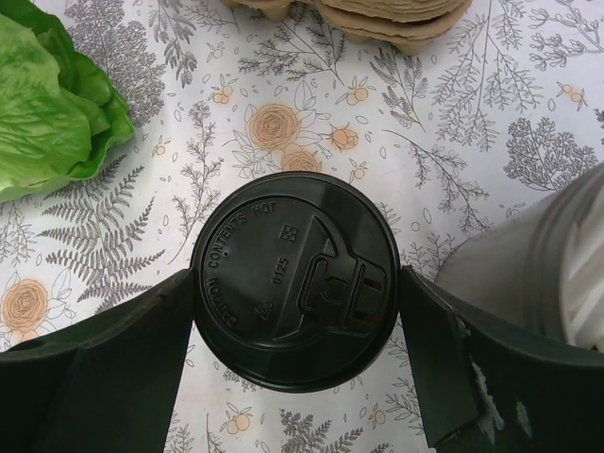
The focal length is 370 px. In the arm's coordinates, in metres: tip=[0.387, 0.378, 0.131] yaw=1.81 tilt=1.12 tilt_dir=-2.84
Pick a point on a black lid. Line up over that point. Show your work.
Black lid: at (294, 263)
Where the gripper would land: (298, 278)
Error right in the image: about -0.001 m
Error up in the image: about 0.004 m
Image right, in the arm's axes = (cos(yaw), sin(yaw)) = (cos(1.81), sin(1.81)) = (-0.237, 0.972)
Image up, in the arm's axes = (-sin(yaw), cos(yaw)) = (-0.972, -0.237)
Move = error right * image right + error up * image up = -0.001 * (-0.237, 0.972) + 0.004 * (-0.972, -0.237) = (-0.004, -0.002) m
Target = tip + move = (0.387, 0.378) + (-0.004, -0.002) = (0.383, 0.376) m
Distance to move = sqrt((-0.004)^2 + (-0.002)^2) = 0.004 m
Already lined up (within 0.02 m)? 0.004 < 0.02, so yes
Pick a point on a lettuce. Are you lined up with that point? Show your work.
Lettuce: at (63, 113)
Where the gripper would land: (298, 278)
Error right in the image: about -0.154 m
Error up in the image: about 0.107 m
Image right, in the arm's axes = (cos(yaw), sin(yaw)) = (cos(1.81), sin(1.81)) = (-0.237, 0.972)
Image up, in the arm's axes = (-sin(yaw), cos(yaw)) = (-0.972, -0.237)
Move = error right * image right + error up * image up = -0.154 * (-0.237, 0.972) + 0.107 * (-0.972, -0.237) = (-0.068, -0.175) m
Target = tip + move = (0.387, 0.378) + (-0.068, -0.175) = (0.319, 0.203) m
Distance to move = sqrt((-0.068)^2 + (-0.175)^2) = 0.188 m
Lined up (within 0.02 m)? 0.188 >= 0.02, so no
